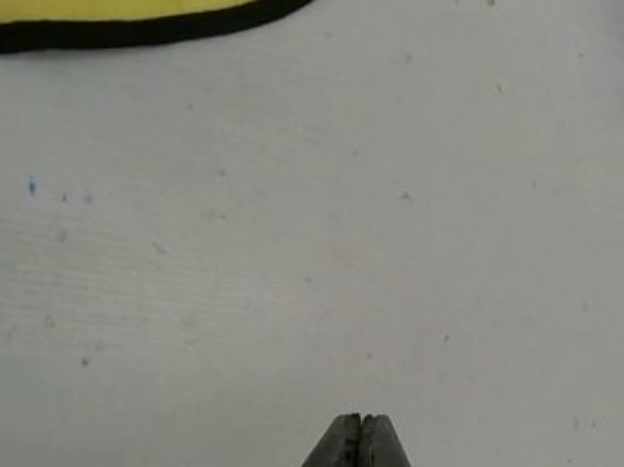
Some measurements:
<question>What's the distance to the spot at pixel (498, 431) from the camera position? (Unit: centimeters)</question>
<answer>33.7</answer>
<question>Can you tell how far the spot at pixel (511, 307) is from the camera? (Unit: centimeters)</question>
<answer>35.2</answer>
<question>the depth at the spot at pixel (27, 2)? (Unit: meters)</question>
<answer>0.264</answer>
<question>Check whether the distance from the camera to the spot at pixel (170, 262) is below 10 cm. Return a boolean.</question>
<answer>false</answer>
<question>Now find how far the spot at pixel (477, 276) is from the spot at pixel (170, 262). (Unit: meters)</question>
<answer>0.152</answer>
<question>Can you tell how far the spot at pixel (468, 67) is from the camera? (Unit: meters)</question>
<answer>0.362</answer>
